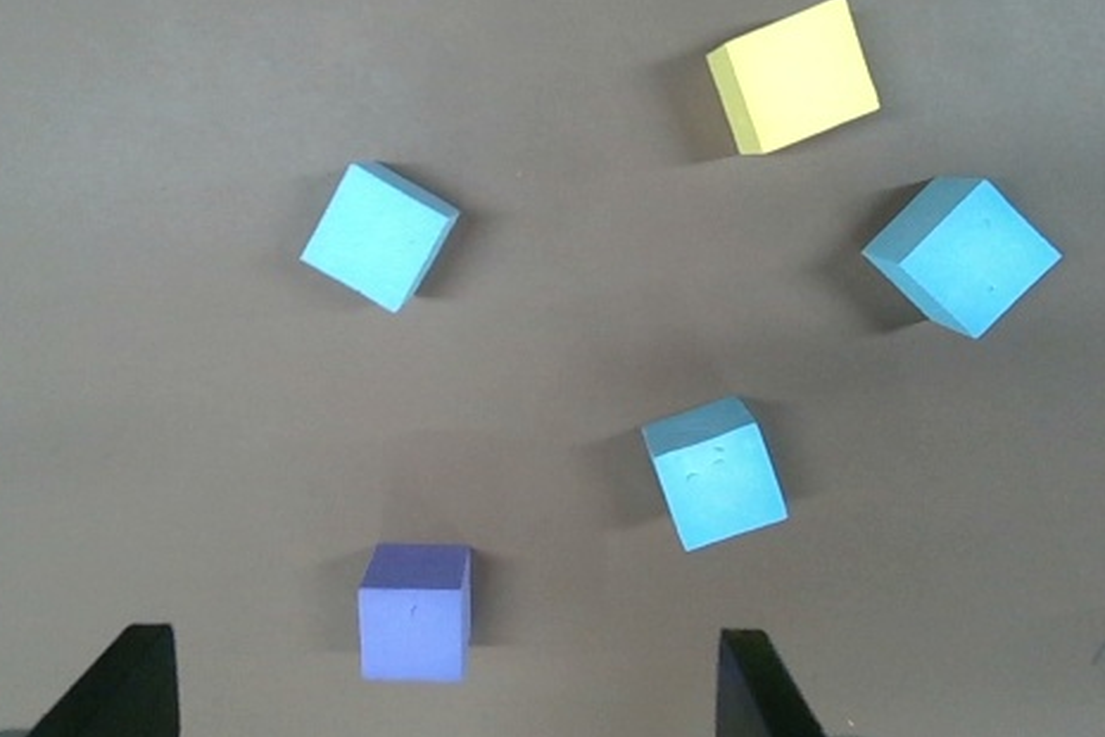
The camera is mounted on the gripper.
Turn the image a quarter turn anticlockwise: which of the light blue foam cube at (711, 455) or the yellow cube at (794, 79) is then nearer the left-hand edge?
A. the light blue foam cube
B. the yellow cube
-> B.
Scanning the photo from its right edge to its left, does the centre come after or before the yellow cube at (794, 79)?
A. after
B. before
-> A.
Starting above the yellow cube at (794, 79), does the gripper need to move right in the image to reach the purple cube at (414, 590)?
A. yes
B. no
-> B.
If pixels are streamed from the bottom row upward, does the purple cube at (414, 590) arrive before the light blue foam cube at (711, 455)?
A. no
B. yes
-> B.
